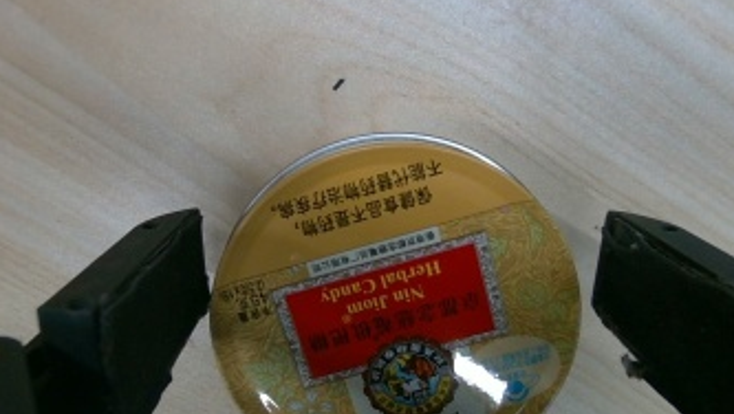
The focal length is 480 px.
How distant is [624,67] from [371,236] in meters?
0.069

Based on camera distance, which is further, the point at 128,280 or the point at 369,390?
the point at 369,390

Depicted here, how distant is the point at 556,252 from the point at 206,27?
0.274ft

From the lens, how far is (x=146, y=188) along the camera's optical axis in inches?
4.18

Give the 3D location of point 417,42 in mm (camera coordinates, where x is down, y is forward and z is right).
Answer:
(-35, 102, 11)

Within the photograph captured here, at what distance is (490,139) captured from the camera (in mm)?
107

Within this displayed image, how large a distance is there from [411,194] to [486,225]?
0.015 meters

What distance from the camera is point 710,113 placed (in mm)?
108

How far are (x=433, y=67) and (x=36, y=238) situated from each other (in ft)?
0.320

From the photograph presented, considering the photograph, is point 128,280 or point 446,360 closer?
point 128,280

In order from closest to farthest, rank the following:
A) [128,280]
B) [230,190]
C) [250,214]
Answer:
[128,280] → [250,214] → [230,190]

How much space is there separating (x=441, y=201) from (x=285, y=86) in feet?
0.142

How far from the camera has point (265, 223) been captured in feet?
0.281

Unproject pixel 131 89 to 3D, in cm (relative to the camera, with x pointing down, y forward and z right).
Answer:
(-2.5, 10.2, -5.1)

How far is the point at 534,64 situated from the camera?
104 mm

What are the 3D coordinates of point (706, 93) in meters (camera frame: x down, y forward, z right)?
(-0.025, 0.107, 0.075)

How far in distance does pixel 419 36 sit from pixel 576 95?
0.122 feet

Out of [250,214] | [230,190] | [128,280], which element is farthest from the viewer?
[230,190]

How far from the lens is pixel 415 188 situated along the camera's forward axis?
8.5cm

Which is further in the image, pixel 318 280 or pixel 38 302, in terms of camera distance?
pixel 38 302

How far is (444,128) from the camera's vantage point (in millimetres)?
107

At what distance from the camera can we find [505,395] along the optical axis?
0.309 ft

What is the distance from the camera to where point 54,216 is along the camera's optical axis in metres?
0.107
